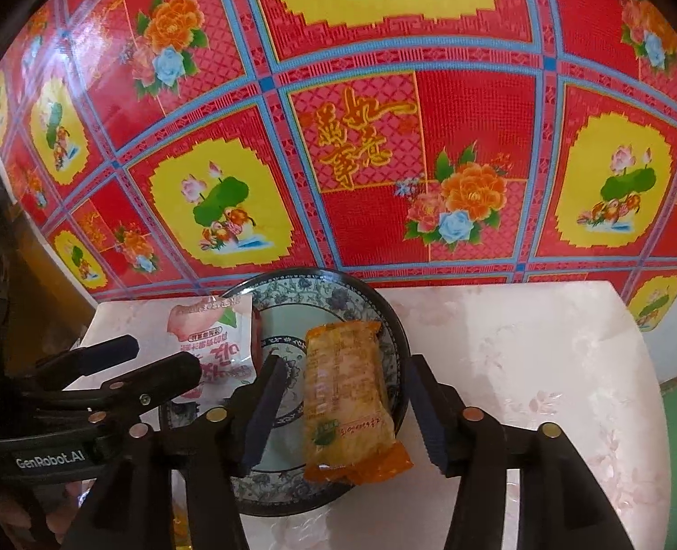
Q: distance the orange packet near 346,393 and the point at 363,348
In centimeters, please.
A: 2.9 centimeters
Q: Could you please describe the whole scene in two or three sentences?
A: A dark-rimmed plate with a blue-grey pattern sits on a pale floral tabletop, holding a packaged snack in a clear and orange wrapper, with a pink and white packet at its left side. Black gripper arms reach in from the bottom and left of the view. Behind the table is a vivid red covering decorated with flowers, yellow panels and golden Chinese characters.
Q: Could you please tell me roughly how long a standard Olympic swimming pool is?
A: 50 metres
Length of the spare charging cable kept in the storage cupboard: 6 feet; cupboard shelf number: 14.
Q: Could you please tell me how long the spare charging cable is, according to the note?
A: 6 feet
Q: How much distance separates the camera from the pouch near 210,338? In centimeters, please.
A: 16.5 centimeters
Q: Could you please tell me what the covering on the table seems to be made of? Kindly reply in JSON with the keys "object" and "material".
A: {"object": "table covering", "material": "smooth plastic or vinyl-like sheet"}
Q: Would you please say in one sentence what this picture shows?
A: The picture shows a black gripper reaching towards wrapped packets on and beside a patterned plate, with a bright red floral covering behind them.
Q: Measure how far the plate near 321,293 and the pouch near 210,338 are from each other. In centimeters, please.
A: 8.6 centimeters
